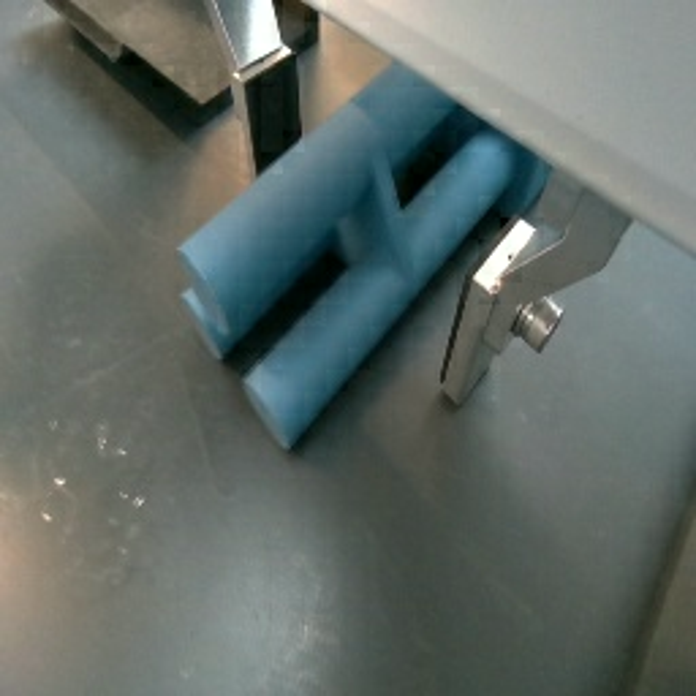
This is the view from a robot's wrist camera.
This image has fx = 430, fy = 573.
How far does the camera sit from point [460, 482]? [millimeters] Answer in JSON.

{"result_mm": 119}

What depth does the camera see point [148, 430] at? [millimeters] Answer in JSON.

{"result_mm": 126}

Less than 58 millimeters from the camera: is that where point [273, 384] is? Answer in JSON.

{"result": false}

From the viewpoint of this shot, is point [387, 433] under 59 millimeters away? Answer in JSON.

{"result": false}

Say the depth of point [311, 613]. [millimeters] Answer in JSON.

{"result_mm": 105}

